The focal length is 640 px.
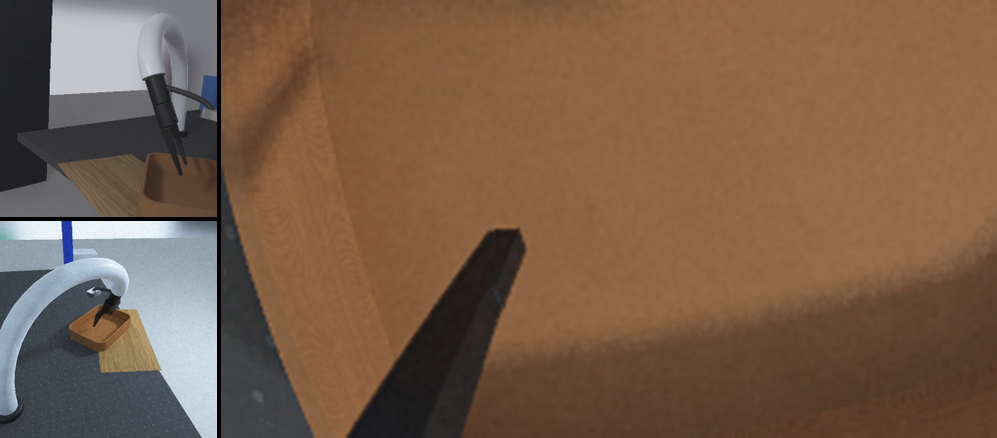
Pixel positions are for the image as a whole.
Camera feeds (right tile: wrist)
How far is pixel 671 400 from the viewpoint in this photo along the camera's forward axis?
209 millimetres

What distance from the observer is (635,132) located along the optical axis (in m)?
0.187

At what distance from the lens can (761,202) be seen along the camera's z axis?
188 mm

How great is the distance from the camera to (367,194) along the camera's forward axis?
0.201 metres

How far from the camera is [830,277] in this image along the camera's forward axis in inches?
7.58

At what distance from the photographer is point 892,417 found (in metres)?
0.190

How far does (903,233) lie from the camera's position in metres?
0.186
